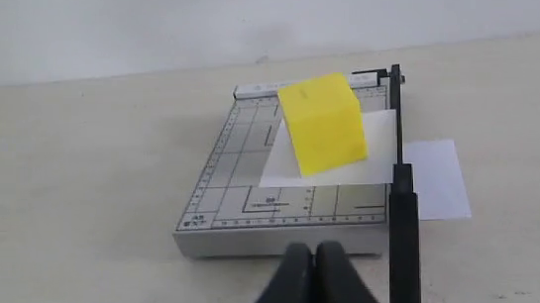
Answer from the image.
### Which side of centre, left or right, is the only one the paper at pixel (439,184) is absent from?
Left

### As a diptych made by cutting this image in two, which panel shows the paper at pixel (439,184), left or right?
Right

